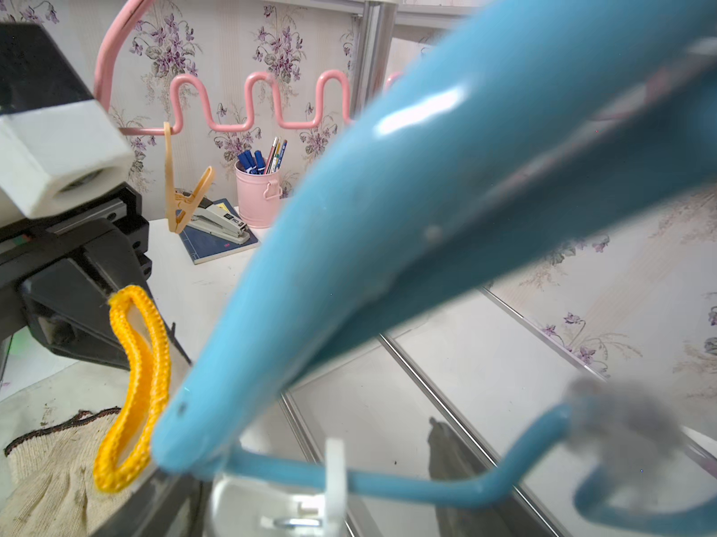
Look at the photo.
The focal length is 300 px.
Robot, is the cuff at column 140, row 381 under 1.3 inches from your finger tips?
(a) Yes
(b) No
b
